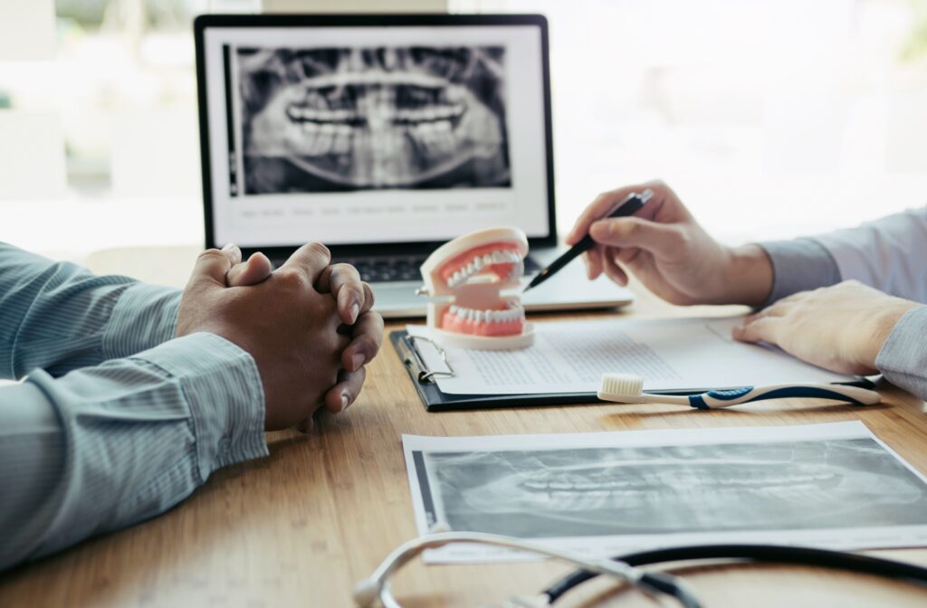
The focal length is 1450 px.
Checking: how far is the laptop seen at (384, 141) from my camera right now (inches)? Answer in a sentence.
Along the camera's viewing axis, the laptop seen at (384, 141) is 50.6 in out.
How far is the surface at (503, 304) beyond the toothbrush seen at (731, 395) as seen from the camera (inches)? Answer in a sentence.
The distance from the camera to the surface at (503, 304) minus the distance to the toothbrush seen at (731, 395) comes out to 5.6 in.
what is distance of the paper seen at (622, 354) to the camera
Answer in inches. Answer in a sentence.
Relative to the camera, the paper seen at (622, 354) sits at a depth of 39.4 in.
